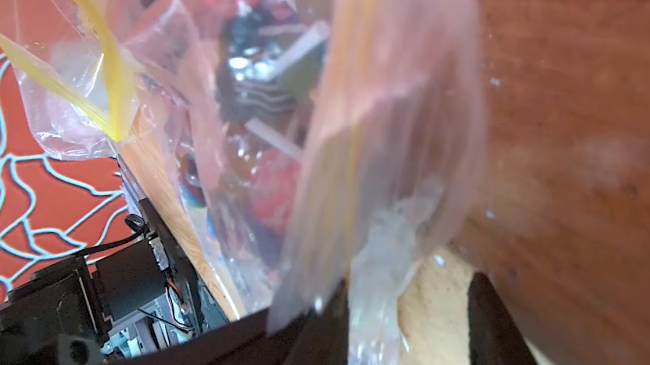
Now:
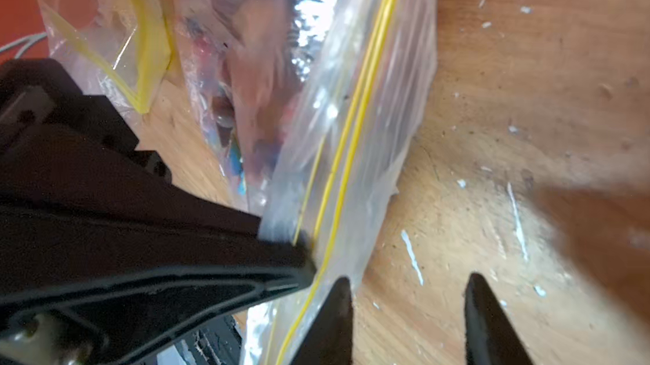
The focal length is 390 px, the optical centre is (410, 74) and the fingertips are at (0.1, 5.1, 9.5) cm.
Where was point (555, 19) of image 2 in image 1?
[531, 98]
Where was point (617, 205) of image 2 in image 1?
[615, 324]
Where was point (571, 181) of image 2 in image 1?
[560, 286]
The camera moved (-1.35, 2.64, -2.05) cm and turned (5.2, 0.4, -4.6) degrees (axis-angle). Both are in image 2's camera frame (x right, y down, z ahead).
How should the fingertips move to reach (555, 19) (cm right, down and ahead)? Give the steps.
In image 1: (531, 98)
Lens distortion: small
Without the rotation = (531, 98) rotated by (-5.2, -0.4, 4.6) degrees = (526, 143)
Parallax in y = 143 - 19 = 124 px
Pixels from centre = 143 - 74 = 69 px
Depth = (focal length · move down - pixels from centre · move ahead) / parallax = (390 · 2.64 - 69 · (-2.05)) / 124 = (1029.6 - (-141.45)) / 124 = 1171.05 / 124 = 9.4 cm
Right of the camera = (x - centre x) · depth / focal length = (555 - 410) · 9.4 / 390 = 3.5 cm
Down from the camera = (y - centre y) · depth / focal length = (19 - 74) · 9.4 / 390 = -1.3 cm
From the fingertips = (right, down, depth) - fingertips = (3.5, -1.3, 9.4) - (0.1, 5.1, 9.5) = (3.4, -6.4, -0.1) cm
Between the fingers? no
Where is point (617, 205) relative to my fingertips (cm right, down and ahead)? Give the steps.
In image 1: (615, 324)
Lens distortion: small
Without the rotation = (615, 324) rotated by (-5.2, -0.4, 4.6) degrees = (602, 393)
Parallax in y = 393 - 205 = 188 px
Pixels from centre = 393 - 74 = 319 px
Depth = (focal length · move down - pixels from centre · move ahead) / parallax = (390 · 2.64 - 319 · (-2.05)) / 188 = (1029.6 - (-653.95)) / 188 = 1683.55 / 188 = 9.0 cm
Right of the camera ≈ 4.8 cm
Down from the camera ≈ 2.8 cm
From the fingertips = (right, down, depth) - fingertips = (4.8, 2.8, 9.0) - (0.1, 5.1, 9.5) = (4.7, -2.3, -0.5) cm
Between the fingers? no
